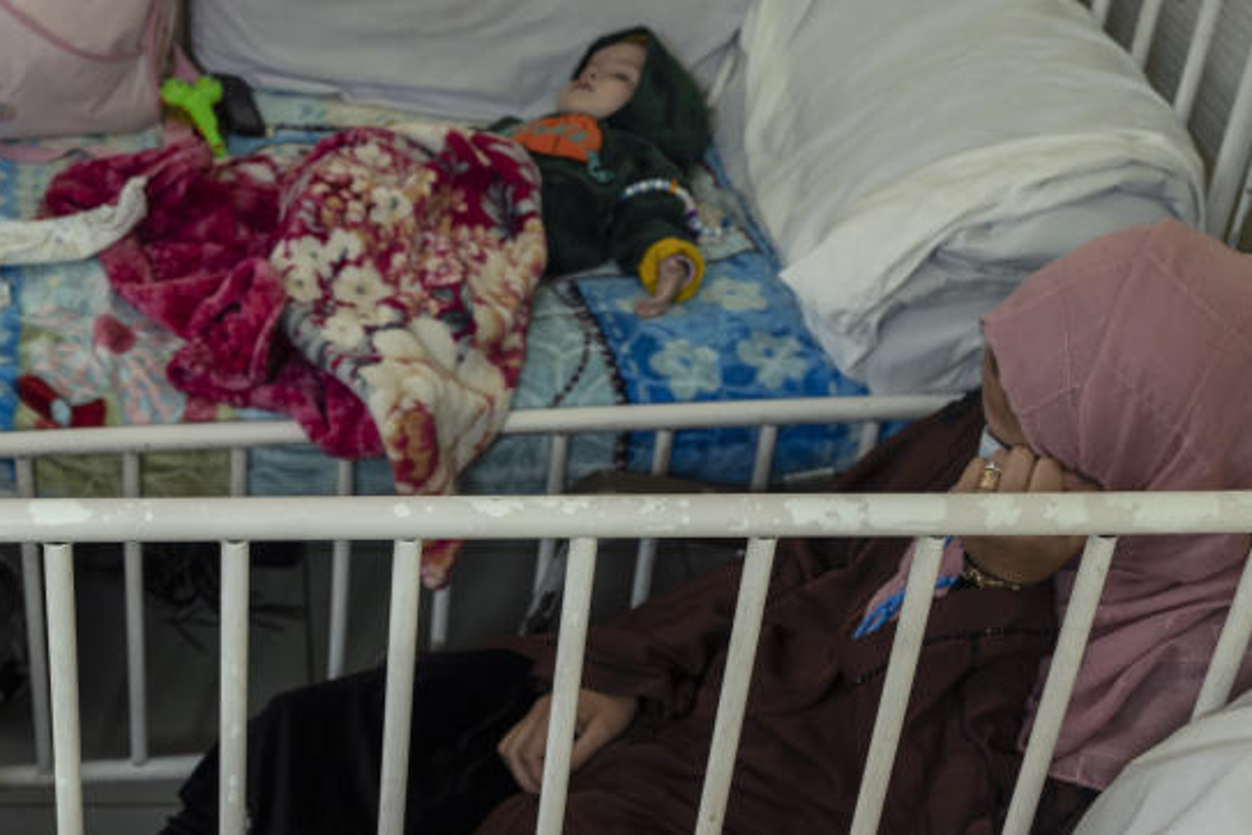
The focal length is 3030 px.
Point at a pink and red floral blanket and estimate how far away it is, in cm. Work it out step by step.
Pixel: (340, 287)
Opposite edges: (49, 190), (524, 347)
Apparent size = sqrt((524 - 49)^2 + (347 - 190)^2) = 500 px
Actual size ≈ 50.4 cm
Depth = focal length * actual size / apparent size = 3030 * 50.4 / 500 = 305.4 cm
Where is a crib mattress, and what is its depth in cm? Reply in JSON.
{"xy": [118, 354], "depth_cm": 303.3}
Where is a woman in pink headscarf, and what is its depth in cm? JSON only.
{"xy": [821, 658], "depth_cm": 256.8}
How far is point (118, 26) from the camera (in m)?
3.318
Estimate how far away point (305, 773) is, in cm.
268.3
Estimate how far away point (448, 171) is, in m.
3.185
